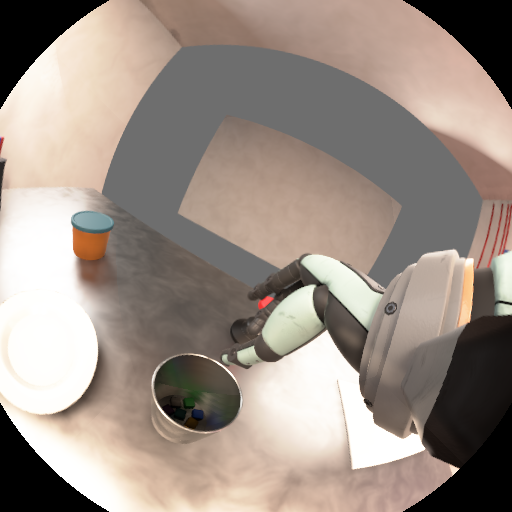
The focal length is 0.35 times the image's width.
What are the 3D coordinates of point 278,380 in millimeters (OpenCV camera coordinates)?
(38, 210, 248)

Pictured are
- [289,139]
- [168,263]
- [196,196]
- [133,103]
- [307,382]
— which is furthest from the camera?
[196,196]

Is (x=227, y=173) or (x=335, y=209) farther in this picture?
(x=227, y=173)

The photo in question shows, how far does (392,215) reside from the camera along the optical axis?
10.935 ft

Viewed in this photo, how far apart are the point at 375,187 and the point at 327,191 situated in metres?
1.250

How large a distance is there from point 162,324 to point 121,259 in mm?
199

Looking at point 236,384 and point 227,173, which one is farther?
point 227,173

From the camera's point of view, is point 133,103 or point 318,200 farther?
point 318,200

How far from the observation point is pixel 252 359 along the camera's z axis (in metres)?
0.091

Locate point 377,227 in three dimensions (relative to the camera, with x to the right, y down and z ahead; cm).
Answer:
(286.2, -67.1, 347.5)

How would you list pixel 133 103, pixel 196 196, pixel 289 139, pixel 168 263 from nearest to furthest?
pixel 168 263 < pixel 133 103 < pixel 289 139 < pixel 196 196

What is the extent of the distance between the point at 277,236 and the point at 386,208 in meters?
2.783

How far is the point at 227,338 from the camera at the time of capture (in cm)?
29.5

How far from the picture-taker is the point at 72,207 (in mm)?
349

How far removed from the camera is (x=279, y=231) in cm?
391.3

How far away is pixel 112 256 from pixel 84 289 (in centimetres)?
13.3

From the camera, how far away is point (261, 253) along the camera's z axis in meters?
4.088

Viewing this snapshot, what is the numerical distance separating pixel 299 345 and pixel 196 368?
0.372ft

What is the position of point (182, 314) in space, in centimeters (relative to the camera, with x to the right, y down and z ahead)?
(-13.4, 10.6, 29.3)

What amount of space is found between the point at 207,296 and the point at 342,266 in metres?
0.349

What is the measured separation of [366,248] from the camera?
362.8cm

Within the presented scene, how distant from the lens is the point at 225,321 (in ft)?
1.103

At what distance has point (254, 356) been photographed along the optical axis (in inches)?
3.50
